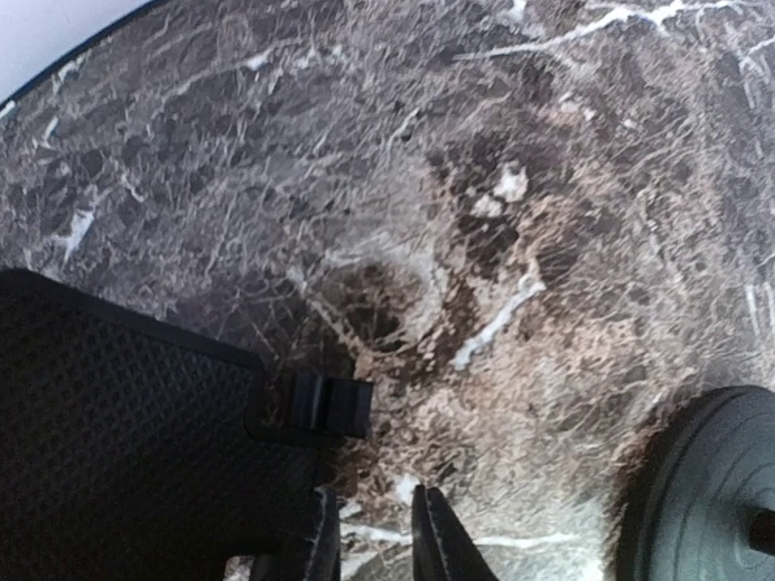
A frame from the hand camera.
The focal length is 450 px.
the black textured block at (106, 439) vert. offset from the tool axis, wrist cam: up: 3.0 cm
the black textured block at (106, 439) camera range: 7.0 cm
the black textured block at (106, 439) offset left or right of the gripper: left: 5.1 cm
